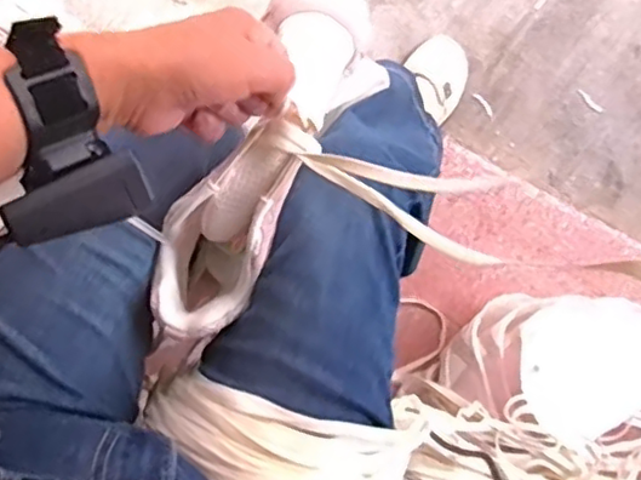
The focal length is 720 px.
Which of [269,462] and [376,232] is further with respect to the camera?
[376,232]

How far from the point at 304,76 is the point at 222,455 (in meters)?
0.240

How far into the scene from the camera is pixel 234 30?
0.369 meters

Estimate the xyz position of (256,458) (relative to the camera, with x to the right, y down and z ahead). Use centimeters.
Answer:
(-4.0, 13.4, 43.9)

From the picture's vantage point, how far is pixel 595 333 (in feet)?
2.798

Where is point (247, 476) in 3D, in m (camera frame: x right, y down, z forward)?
(-0.045, 0.144, 0.437)

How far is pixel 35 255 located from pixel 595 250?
739 millimetres

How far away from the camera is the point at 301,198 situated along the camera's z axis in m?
0.482

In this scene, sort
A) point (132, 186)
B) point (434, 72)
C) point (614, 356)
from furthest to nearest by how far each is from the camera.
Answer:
point (434, 72) → point (614, 356) → point (132, 186)

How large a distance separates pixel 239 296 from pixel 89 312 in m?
0.100

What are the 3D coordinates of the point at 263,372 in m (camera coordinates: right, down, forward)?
(-0.037, 0.085, 0.462)

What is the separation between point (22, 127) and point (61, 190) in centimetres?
3.5

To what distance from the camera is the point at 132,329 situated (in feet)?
1.605

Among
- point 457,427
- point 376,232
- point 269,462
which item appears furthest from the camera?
point 457,427

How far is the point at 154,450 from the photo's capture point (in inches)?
15.03

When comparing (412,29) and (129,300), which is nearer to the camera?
(129,300)

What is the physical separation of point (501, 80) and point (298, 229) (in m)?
0.609

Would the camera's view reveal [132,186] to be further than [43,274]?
No

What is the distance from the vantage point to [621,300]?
3.038 feet

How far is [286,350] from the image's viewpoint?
0.463 metres

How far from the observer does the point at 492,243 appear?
0.947 meters

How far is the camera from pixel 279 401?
0.454 m

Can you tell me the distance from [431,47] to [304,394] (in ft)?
2.047
